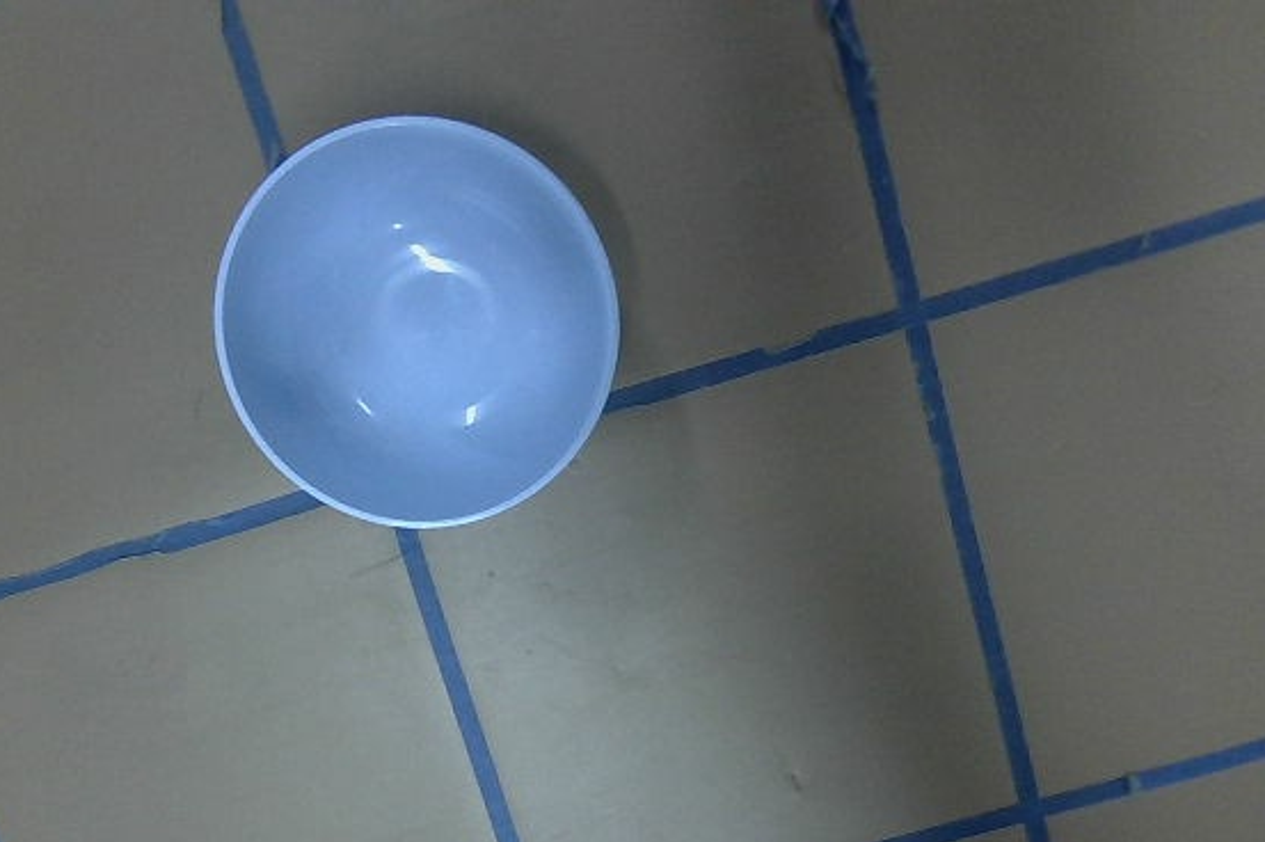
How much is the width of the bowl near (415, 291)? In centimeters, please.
To fit around the bowl near (415, 291), the fingers should spread 15.1cm.
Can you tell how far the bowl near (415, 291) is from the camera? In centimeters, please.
From the lens, the bowl near (415, 291) is about 45.1cm away.
